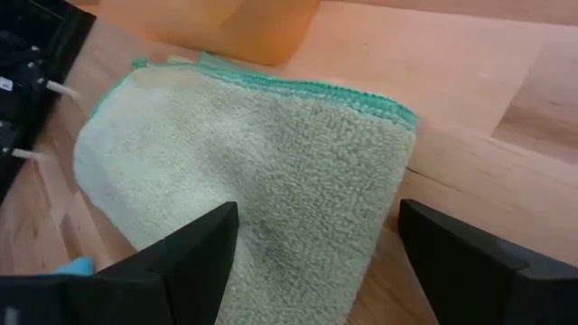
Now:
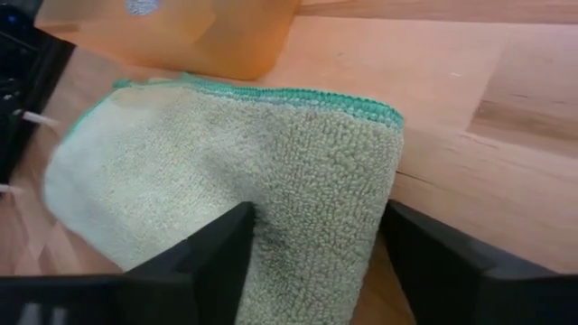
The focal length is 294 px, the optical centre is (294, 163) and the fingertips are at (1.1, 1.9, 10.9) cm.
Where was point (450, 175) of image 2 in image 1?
[470, 180]
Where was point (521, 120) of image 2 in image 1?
[549, 128]
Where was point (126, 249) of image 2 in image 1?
[135, 231]
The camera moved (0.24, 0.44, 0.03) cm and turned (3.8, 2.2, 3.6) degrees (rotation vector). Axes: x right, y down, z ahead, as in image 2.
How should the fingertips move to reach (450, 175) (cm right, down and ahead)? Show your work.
Match in image 1: (470, 180)
Lens distortion: small, but there's too little parallax to triangulate reliably
Depth ≈ 10.1 cm
Right of the camera = (x − centre x) × depth ÷ focal length = (450 − 294) × 10.1 ÷ 294 = 5.4 cm
Down from the camera = (y − centre y) × depth ÷ focal length = (175 − 163) × 10.1 ÷ 294 = 0.4 cm
Offset = (right, down, depth) − fingertips = (5.4, 0.4, 10.1) − (1.1, 1.9, 10.9) = (4.3, -1.5, -0.8) cm
Would closing now pinch that exact spot? maybe
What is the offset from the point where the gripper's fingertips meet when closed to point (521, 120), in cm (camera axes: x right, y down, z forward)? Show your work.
Match in image 1: (549, 128)
Lens distortion: small
With the camera's turn undone = (549, 128) rotated by (-3.8, -2.2, -3.6) degrees = (526, 133)
Shift in y = 133 − 120 = 13 px
Pixels from centre = 133 − 163 = -30 px
Depth = (focal length × move down − pixels from centre × move ahead) ÷ shift = (294 × 0.44 − (-30) × 0.03) ÷ 13 = (129.36 − (-0.9)) ÷ 13 = 130.26 ÷ 13 = 10.0 cm
Right of the camera = (x − centre x) × depth ÷ focal length = (521 − 294) × 10.0 ÷ 294 = 7.7 cm
Down from the camera = (y − centre y) × depth ÷ focal length = (120 − 163) × 10.0 ÷ 294 = -1.5 cm
Offset = (right, down, depth) − fingertips = (7.7, -1.5, 10.0) − (1.1, 1.9, 10.9) = (6.6, -3.4, -0.9) cm
Would closing now pinch that exact spot? no
